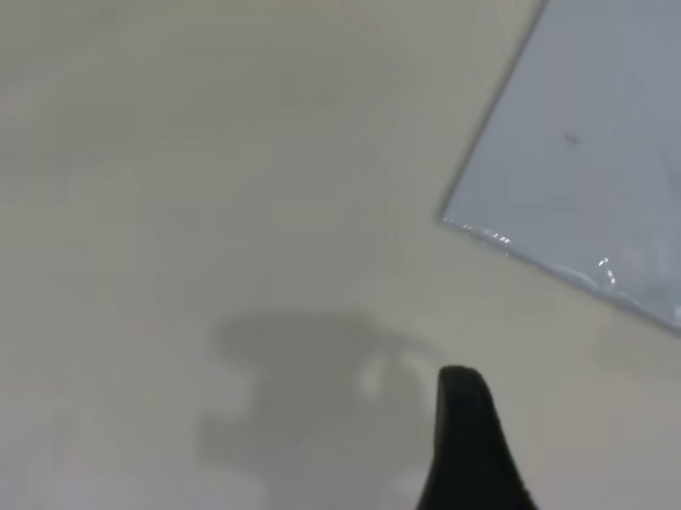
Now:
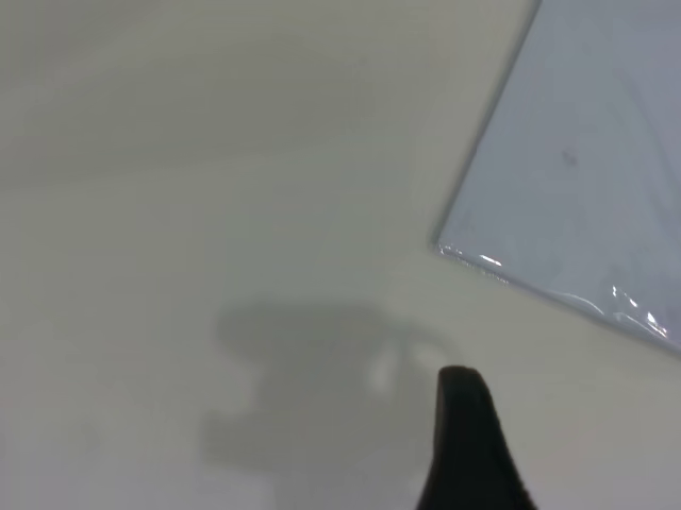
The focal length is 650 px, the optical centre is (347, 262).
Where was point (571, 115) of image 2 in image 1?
[576, 101]
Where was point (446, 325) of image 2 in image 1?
[452, 295]
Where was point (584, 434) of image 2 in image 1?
[580, 400]
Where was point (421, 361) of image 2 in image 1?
[428, 328]
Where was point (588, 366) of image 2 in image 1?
[585, 336]
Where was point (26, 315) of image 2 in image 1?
[58, 275]
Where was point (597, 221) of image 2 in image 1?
[597, 202]
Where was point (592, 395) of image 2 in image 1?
[588, 364]
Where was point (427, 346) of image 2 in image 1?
[433, 315]
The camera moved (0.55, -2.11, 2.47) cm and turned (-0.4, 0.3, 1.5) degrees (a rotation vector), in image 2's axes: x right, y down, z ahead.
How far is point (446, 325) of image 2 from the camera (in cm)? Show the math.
Match in image 1: (452, 295)
Lens distortion: small
Corrected for the turn = (452, 295) rotated by (0.4, -0.3, -1.5) degrees = (449, 288)
Parallax in y = 288 - 325 = -37 px
Pixels from centre = 288 - 262 = 26 px
Depth = (focal length · move down - pixels from centre · move ahead) / parallax = (650 · (-2.11) - 26 · 2.47) / (-37) = (-1371.5 - 64.22) / (-37) = -1435.72 / (-37) = 38.8 cm
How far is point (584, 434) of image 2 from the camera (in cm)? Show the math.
Match in image 1: (580, 400)
Lens distortion: small
Corrected for the turn = (580, 400) rotated by (0.4, -0.3, -1.5) degrees = (579, 389)
Parallax in y = 389 - 434 = -45 px
Pixels from centre = 389 - 262 = 127 px
Depth = (focal length · move down - pixels from centre · move ahead) / parallax = (650 · (-2.11) - 127 · 2.47) / (-45) = (-1371.5 - 313.69) / (-45) = -1685.19 / (-45) = 37.4 cm
